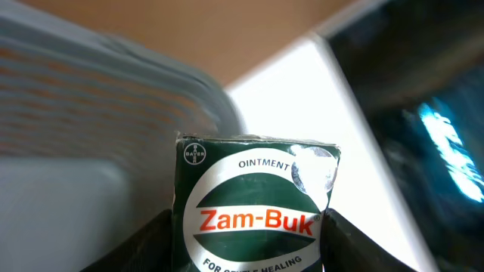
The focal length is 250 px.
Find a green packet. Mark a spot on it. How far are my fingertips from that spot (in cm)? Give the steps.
Where the fingertips would meet: at (241, 223), depth ~ 9.5 cm
Green packet: at (254, 181), depth ~ 8.4 cm
Ahead = object depth - fingertip depth = 8.4 - 9.5 = -1.1 cm
Right of the fingertips ~ 0.5 cm
Down from the fingertips ~ -1.8 cm
Total distance = sqrt(ahead**2 + right**2 + down**2) = sqrt((-1.1)**2 + 0.5**2 + (-1.8)**2) = 2.2 cm
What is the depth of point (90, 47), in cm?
20.7
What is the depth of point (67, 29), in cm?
19.3
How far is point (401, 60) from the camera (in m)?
0.517
